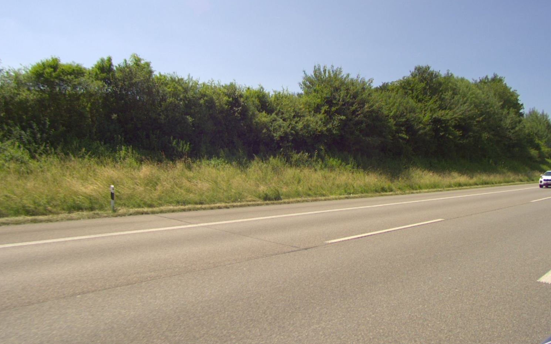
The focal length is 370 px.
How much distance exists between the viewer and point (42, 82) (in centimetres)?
1778

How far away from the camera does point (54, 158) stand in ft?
50.4

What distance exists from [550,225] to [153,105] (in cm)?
2008

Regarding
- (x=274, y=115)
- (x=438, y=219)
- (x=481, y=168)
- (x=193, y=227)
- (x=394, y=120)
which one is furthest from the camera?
(x=481, y=168)

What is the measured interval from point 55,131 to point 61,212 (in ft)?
21.0

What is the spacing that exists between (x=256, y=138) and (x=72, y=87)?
12.6m

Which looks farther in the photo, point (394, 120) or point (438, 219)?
point (394, 120)

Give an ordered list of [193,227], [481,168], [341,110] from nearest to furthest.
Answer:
1. [193,227]
2. [341,110]
3. [481,168]

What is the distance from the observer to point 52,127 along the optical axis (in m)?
18.3

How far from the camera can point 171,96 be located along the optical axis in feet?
70.8

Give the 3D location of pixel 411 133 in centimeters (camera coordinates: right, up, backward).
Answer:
(1528, 416, -4244)

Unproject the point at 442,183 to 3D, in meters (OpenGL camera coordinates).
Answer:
(15.64, -1.07, -35.81)

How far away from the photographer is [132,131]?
2040 cm

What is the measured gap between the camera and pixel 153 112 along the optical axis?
68.5 feet

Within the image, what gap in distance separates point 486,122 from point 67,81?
210 ft

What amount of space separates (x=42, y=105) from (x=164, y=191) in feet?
25.5

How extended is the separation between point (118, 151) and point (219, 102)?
7734mm

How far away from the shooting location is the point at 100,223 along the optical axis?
992 cm

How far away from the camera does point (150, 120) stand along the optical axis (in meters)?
21.0

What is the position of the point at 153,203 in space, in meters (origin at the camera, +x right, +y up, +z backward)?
(-5.13, -1.29, -15.14)

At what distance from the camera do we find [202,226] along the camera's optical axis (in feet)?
31.8

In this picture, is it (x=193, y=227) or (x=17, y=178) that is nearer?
(x=193, y=227)

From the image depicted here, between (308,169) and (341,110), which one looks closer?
(308,169)
